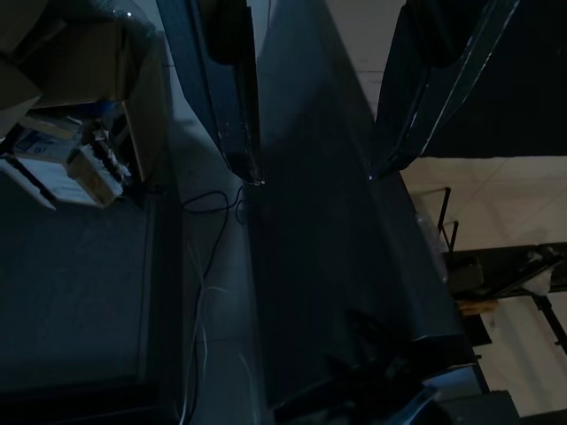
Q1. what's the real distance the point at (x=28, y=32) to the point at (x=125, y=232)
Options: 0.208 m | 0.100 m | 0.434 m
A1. 0.434 m

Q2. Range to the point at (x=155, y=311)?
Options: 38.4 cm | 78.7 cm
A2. 78.7 cm

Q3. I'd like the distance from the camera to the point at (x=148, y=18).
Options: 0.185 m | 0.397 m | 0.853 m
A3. 0.853 m

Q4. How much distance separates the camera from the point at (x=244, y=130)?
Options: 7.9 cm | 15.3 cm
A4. 7.9 cm

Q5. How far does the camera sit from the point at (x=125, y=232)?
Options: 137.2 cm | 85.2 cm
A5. 85.2 cm

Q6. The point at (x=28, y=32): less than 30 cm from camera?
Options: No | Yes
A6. No

